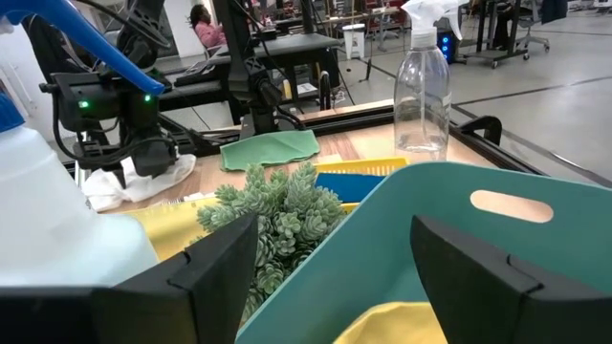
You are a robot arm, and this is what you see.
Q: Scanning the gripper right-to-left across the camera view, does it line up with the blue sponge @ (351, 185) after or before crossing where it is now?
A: before
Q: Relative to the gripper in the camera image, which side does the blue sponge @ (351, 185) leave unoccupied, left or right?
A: left
